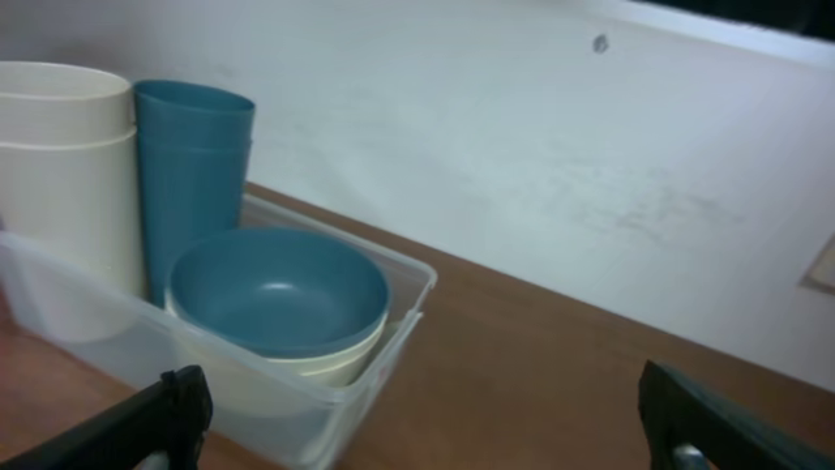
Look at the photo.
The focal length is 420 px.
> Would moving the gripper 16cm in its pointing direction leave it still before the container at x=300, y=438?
No
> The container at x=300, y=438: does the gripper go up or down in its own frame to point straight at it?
Down
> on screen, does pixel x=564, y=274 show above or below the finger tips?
Above
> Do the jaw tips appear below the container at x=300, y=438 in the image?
No
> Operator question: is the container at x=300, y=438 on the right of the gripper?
No
